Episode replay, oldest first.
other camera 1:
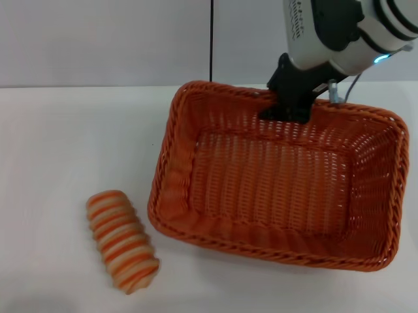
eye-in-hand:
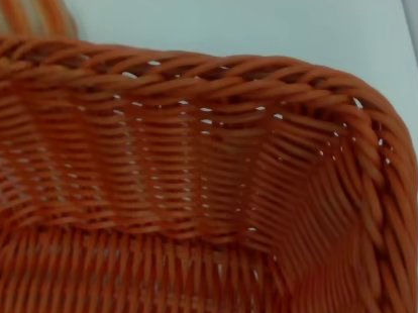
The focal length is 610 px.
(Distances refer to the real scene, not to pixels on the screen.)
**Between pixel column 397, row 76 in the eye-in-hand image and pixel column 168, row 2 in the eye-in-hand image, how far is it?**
0.150 m.

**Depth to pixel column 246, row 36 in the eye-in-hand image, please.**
0.378 m.

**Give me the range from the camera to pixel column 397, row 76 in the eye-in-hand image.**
0.392 m.

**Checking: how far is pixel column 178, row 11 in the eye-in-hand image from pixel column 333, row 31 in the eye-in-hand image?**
0.101 m.

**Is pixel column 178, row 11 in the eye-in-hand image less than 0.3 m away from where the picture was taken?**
No.

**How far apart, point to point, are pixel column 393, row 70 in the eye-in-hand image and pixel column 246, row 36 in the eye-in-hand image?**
0.096 m.

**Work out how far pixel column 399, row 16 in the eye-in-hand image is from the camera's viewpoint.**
0.417 m.

